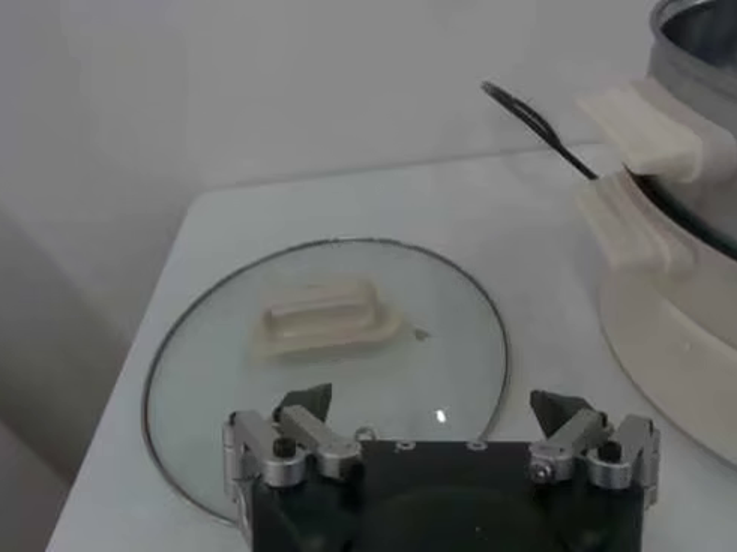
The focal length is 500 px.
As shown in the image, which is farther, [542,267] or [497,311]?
[542,267]

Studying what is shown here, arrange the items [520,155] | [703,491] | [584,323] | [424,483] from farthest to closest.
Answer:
1. [520,155]
2. [584,323]
3. [703,491]
4. [424,483]

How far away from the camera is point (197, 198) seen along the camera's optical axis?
1.978 feet

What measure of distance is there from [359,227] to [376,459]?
0.385 meters

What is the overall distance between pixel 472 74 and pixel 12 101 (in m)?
0.482

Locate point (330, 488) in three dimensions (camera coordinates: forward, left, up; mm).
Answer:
(144, 11, -62)

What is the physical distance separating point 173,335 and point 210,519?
0.171 meters

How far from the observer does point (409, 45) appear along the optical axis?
520mm

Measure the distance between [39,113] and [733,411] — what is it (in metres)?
0.666

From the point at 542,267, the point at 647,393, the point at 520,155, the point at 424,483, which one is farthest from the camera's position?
the point at 520,155

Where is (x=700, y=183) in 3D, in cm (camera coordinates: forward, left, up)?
(22.7, -16.1, 4.5)

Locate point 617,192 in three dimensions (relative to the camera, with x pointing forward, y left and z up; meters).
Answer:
(0.294, -0.155, 0.052)

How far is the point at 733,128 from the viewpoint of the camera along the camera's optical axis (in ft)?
0.677

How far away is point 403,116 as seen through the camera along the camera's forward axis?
22.43 inches

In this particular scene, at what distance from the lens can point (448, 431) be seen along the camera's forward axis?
33.3 cm

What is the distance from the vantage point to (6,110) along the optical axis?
21.22 inches

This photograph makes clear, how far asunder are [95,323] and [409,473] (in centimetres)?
69.3

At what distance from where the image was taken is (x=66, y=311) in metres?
0.704

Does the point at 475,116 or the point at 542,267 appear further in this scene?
the point at 475,116

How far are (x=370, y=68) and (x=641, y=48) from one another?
30.5 cm

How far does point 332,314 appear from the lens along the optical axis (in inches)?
14.44

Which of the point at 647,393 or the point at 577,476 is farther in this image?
the point at 647,393

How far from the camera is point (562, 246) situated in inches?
18.35
